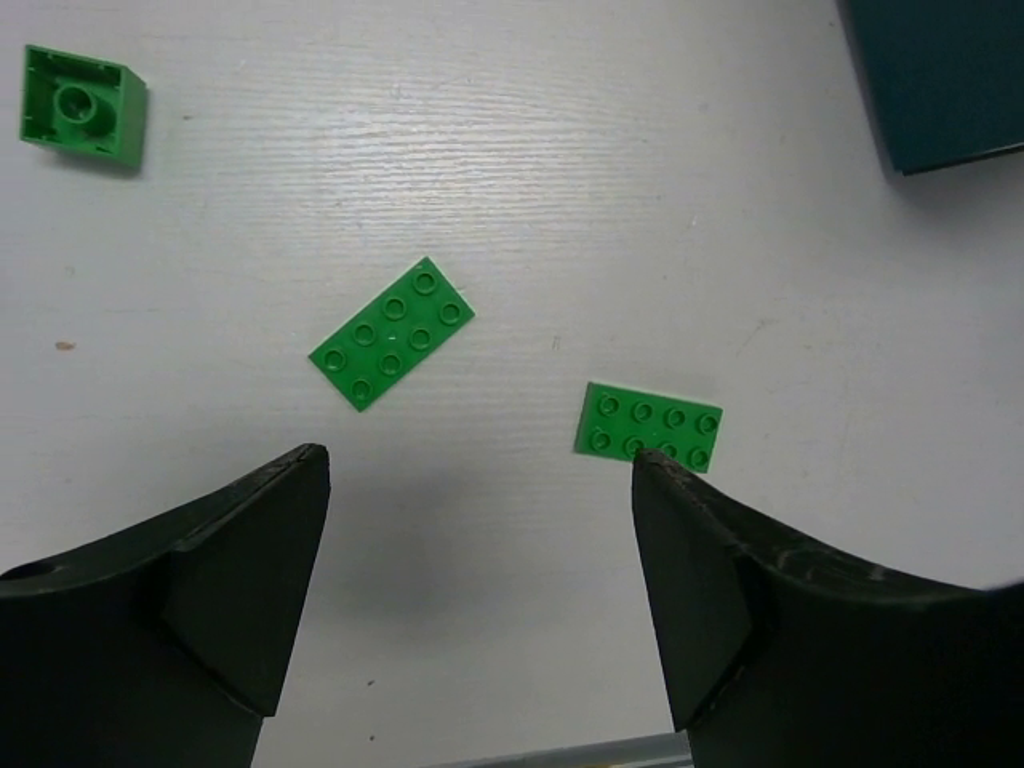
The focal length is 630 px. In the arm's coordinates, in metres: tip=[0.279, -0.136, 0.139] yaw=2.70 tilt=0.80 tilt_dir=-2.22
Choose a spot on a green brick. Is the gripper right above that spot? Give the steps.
Green brick: pixel (624, 423)
Where the gripper would land: (430, 398)
Offset right in the image ≈ 0.087 m
Offset up in the image ≈ -0.013 m
Image right, in the arm's axes = (cos(yaw), sin(yaw)) = (cos(2.70), sin(2.70)) = (-0.904, 0.427)
Image up, in the arm's axes = (-sin(yaw), cos(yaw)) = (-0.427, -0.904)
Move = offset right · image right + offset up · image up = 0.087 · (-0.904, 0.427) + (-0.013) · (-0.427, -0.904) = (-0.073, 0.049) m
New position = tip + move = (0.279, -0.136) + (-0.073, 0.049) = (0.206, -0.087) m
Length of the move = √((-0.073)² + 0.049²) = 0.088 m
Lined up (within 0.02 m)? 0.088 ≥ 0.02, so no
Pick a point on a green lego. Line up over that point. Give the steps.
Green lego: pixel (84, 104)
Where the gripper would land: (430, 398)
Offset right in the image ≈ -0.123 m
Offset up in the image ≈ 0.111 m
Image right, in the arm's axes = (cos(yaw), sin(yaw)) = (cos(2.70), sin(2.70)) = (-0.904, 0.427)
Image up, in the arm's axes = (-sin(yaw), cos(yaw)) = (-0.427, -0.904)
Move = offset right · image right + offset up · image up = -0.123 · (-0.904, 0.427) + 0.111 · (-0.427, -0.904) = (0.064, -0.153) m
New position = tip + move = (0.279, -0.136) + (0.064, -0.153) = (0.343, -0.289) m
Length of the move = √(0.064² + (-0.153)²) = 0.166 m
Lined up to begin with (within 0.02 m)? 0.166 ≥ 0.02, so no
